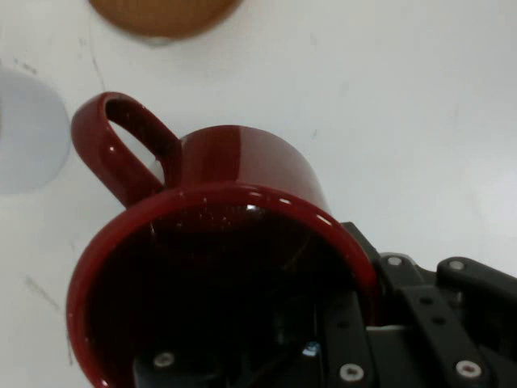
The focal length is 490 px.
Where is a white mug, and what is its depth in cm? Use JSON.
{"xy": [28, 138], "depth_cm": 36.0}
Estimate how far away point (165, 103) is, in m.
0.372
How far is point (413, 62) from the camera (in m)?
0.343
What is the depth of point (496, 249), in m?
0.333
